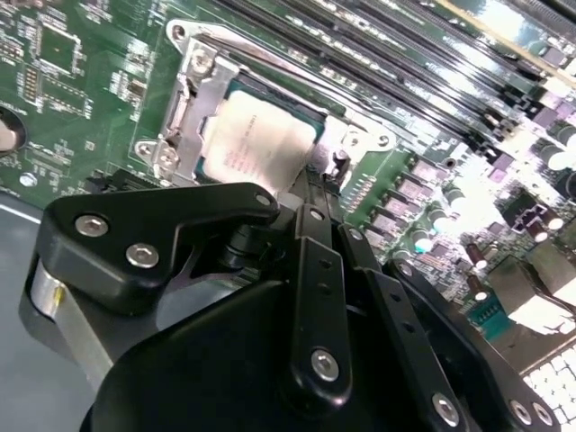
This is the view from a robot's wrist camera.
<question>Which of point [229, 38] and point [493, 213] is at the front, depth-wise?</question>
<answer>point [229, 38]</answer>
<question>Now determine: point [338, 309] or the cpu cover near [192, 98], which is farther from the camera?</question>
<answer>cpu cover near [192, 98]</answer>
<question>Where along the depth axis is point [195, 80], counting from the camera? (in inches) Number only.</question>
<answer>6</answer>
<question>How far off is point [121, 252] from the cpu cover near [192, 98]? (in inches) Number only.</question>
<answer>4</answer>
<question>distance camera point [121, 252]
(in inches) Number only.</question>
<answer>3</answer>
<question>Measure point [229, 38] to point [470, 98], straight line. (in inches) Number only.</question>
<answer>4</answer>
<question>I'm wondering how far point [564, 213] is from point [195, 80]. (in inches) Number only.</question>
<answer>7</answer>
